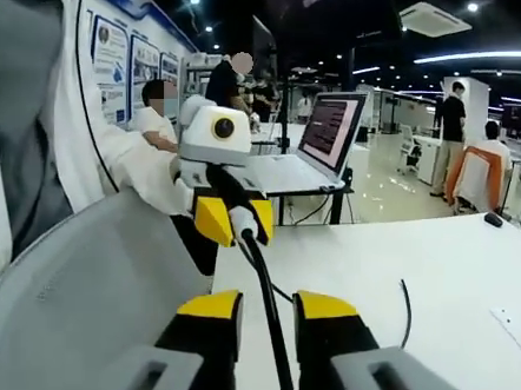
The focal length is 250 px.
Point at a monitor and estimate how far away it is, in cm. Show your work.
Position in the image: (332, 125)
Opposite edges: (317, 168), (343, 93)
Size in the image = sqrt((343 - 317)**2 + (168 - 93)**2) = 79 px
Actual size ~ 23.8 cm
Depth = focal length * actual size / size in the image = 250 * 23.8 / 79 = 75.3 cm
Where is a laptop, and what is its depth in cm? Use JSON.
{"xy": [314, 169], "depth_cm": 74.8}
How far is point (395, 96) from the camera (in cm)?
473.1
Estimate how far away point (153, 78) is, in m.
2.762
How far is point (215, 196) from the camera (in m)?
0.227
